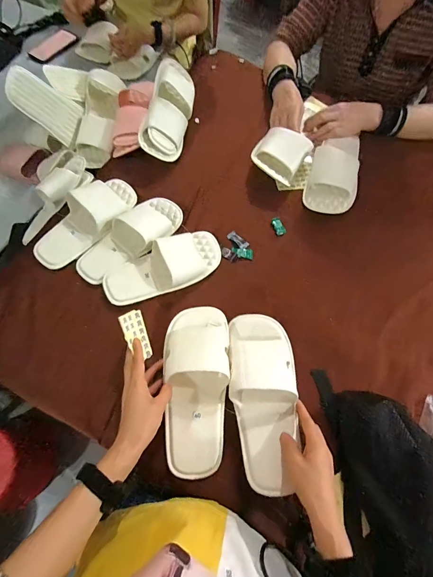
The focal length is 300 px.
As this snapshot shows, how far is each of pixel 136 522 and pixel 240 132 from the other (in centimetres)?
80.4

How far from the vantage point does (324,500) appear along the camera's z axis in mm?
375

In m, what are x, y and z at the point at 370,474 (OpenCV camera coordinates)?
(0.243, 0.293, 0.474)

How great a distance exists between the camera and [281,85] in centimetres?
70.2

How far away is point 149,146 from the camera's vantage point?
25.88 inches

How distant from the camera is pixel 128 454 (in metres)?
0.396

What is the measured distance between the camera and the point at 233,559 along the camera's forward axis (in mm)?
346

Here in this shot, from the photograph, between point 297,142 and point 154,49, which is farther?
point 154,49

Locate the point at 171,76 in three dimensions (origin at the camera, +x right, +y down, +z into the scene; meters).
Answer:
(-0.100, -0.471, 0.670)

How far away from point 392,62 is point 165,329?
87.6 cm

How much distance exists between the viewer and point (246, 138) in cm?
74.7

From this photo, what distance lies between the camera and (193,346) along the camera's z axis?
520mm

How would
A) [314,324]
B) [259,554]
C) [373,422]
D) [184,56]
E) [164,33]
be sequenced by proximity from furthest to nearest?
[184,56] → [164,33] → [314,324] → [373,422] → [259,554]

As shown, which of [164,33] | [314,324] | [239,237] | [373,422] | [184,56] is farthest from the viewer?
[184,56]

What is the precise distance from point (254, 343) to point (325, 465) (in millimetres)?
194

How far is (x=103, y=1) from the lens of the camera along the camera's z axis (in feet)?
3.230

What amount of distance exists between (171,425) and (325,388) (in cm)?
27.4

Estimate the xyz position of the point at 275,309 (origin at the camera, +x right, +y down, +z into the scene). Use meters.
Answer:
(0.115, 0.040, 0.587)

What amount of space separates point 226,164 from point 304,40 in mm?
452

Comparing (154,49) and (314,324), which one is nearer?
(314,324)

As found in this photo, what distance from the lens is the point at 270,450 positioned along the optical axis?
46.3cm

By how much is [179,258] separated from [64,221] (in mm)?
258

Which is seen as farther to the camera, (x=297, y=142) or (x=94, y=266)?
(x=297, y=142)
